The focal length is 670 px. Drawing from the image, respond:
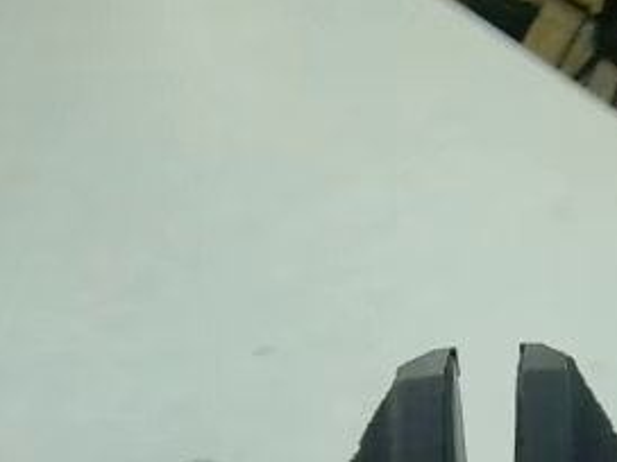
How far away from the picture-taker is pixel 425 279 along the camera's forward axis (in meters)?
0.290

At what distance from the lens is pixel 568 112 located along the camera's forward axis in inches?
19.92

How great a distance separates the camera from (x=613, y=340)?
296mm

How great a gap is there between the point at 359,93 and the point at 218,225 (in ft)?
0.535

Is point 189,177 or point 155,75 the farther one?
point 155,75

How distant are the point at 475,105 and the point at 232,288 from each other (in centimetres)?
26.2

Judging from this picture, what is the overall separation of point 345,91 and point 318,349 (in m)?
0.202

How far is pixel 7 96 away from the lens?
30.2 centimetres

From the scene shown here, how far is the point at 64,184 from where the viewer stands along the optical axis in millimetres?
270

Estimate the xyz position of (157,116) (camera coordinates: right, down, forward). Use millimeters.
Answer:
(-59, -44, 322)

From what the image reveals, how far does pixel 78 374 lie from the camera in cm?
20.6

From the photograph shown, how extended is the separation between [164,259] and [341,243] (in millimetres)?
72

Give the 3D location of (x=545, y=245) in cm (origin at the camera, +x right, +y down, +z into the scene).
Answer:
(12.1, 0.4, 34.4)

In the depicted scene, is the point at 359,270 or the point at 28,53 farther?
the point at 28,53

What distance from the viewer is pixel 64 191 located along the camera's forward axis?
26.7 centimetres

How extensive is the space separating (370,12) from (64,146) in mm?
284

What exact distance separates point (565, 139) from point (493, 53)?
0.110 metres

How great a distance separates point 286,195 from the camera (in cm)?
30.6

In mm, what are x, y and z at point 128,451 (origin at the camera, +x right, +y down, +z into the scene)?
(-48, 59, 189)

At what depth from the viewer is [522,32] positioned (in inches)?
94.07
